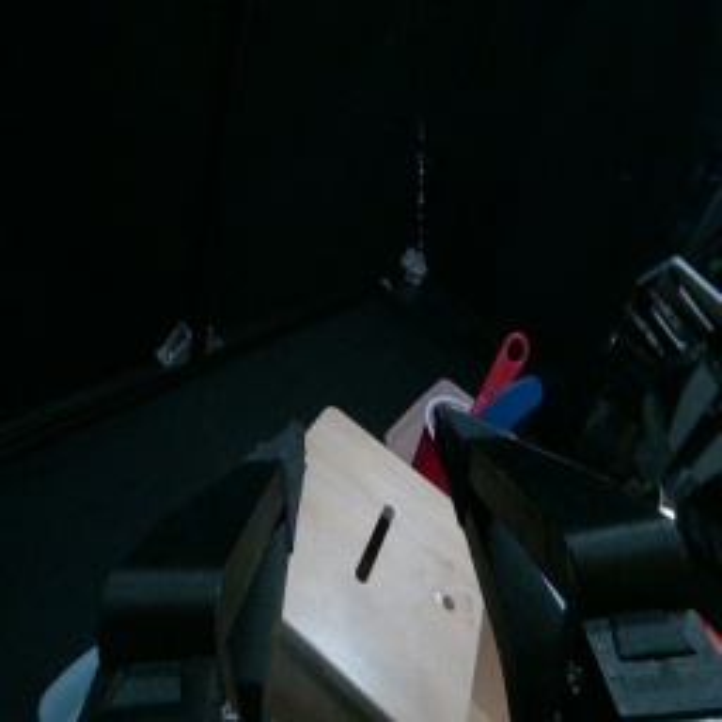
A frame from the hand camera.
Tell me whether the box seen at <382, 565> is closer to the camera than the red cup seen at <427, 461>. yes
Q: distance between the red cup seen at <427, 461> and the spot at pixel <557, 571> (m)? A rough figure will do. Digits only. 0.29
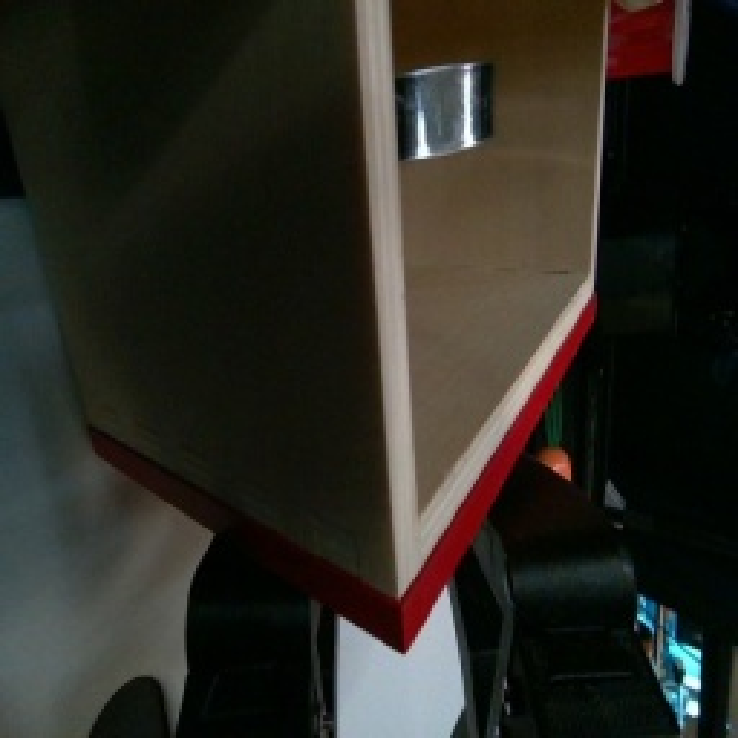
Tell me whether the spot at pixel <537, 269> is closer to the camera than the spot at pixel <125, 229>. no
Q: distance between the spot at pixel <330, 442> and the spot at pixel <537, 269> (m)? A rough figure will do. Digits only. 0.09
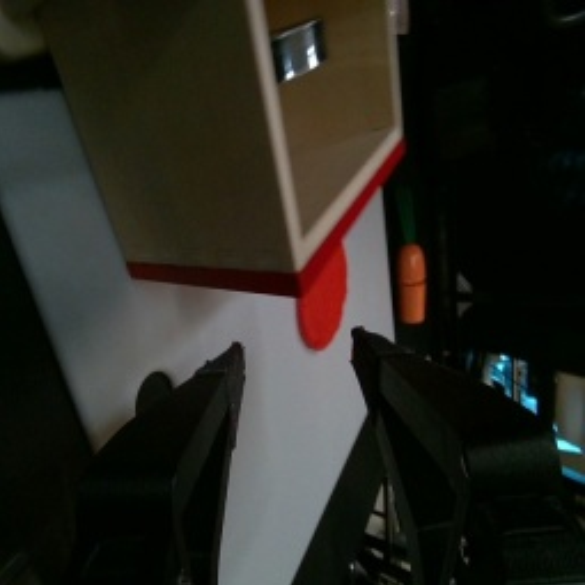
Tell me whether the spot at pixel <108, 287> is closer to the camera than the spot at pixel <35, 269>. no
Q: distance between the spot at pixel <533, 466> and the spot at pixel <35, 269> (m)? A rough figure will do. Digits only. 0.14
